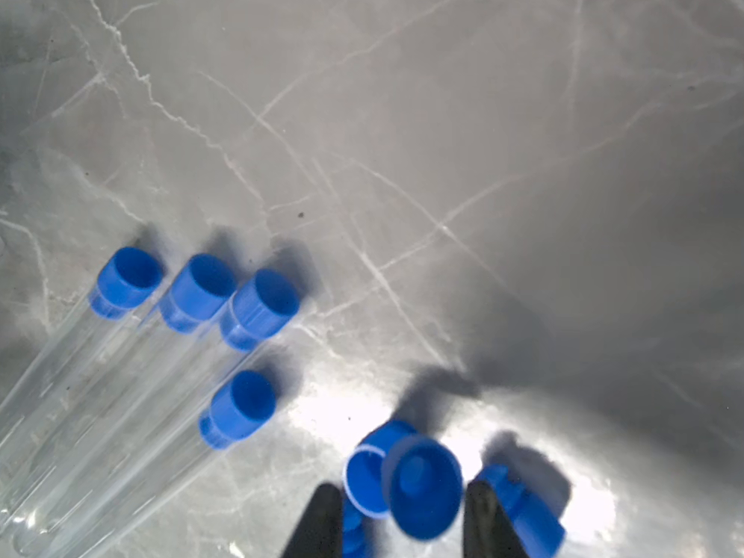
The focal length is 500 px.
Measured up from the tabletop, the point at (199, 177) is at 0.000 m.
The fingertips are 0.036 m off the tabletop.
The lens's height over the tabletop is 0.118 m.
